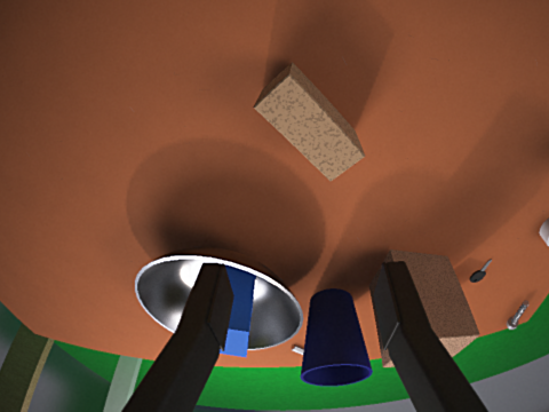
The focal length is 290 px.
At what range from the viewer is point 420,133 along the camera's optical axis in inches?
7.43

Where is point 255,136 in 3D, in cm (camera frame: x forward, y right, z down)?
(20.4, -1.4, -5.0)

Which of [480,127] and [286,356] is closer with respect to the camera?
[480,127]

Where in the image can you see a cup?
(334,341)

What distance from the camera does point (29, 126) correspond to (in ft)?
0.678

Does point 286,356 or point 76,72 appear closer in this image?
point 76,72

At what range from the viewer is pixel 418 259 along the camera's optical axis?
255 mm

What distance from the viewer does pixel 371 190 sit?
224mm

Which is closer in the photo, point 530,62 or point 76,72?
point 530,62

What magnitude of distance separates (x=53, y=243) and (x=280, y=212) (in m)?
0.320

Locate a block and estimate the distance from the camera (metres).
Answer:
(240, 310), 0.245 metres

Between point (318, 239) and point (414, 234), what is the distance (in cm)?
9.3

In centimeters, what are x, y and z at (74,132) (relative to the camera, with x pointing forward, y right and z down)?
(21.0, -18.1, -6.5)

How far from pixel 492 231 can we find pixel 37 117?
0.474 meters

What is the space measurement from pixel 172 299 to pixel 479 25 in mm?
389

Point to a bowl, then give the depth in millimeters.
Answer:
(180, 275), 302 millimeters

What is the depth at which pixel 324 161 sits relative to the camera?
16.6 centimetres

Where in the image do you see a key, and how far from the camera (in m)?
(479, 274), 0.277 m

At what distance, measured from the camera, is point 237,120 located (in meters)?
0.198

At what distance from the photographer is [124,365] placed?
207.7 cm

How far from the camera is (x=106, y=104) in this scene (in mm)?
194

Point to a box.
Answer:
(310, 123)
